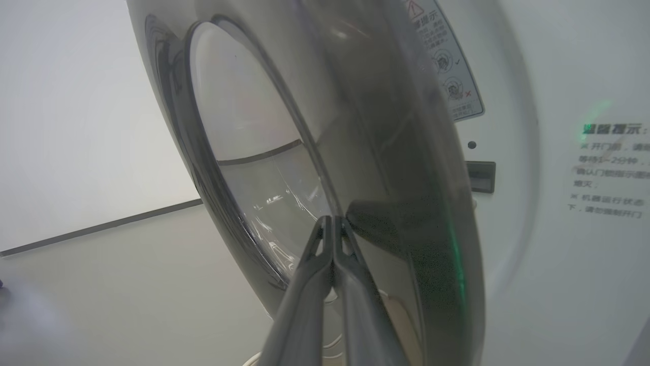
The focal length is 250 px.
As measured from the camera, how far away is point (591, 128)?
115 mm

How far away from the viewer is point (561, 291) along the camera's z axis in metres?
0.161

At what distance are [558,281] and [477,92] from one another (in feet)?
0.449

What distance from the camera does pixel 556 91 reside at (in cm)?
12.3

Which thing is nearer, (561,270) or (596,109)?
(596,109)

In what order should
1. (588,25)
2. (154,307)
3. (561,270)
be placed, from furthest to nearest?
1. (154,307)
2. (561,270)
3. (588,25)

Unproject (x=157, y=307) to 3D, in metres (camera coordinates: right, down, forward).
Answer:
(-0.580, 0.367, 0.856)

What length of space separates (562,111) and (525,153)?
1.28 inches

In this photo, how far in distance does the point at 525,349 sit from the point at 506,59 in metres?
0.230

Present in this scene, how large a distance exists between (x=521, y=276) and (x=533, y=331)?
5.4 cm

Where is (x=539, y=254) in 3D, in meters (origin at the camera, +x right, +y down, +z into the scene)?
(0.148, 0.036, 0.164)

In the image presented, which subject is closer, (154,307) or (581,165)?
(581,165)

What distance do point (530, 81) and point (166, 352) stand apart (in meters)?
0.936

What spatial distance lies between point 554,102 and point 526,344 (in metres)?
0.196

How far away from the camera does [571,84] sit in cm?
11.5

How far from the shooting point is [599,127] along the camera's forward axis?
0.368 ft

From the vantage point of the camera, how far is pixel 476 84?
15.3cm

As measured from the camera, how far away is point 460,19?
0.464 feet

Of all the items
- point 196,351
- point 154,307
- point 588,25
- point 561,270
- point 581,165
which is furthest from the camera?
point 154,307

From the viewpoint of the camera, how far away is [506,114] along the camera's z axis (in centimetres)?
15.0

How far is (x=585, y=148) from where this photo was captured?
0.394ft

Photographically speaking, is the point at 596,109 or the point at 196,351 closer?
the point at 596,109

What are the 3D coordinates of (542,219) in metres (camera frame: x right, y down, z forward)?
(0.143, 0.011, 0.157)
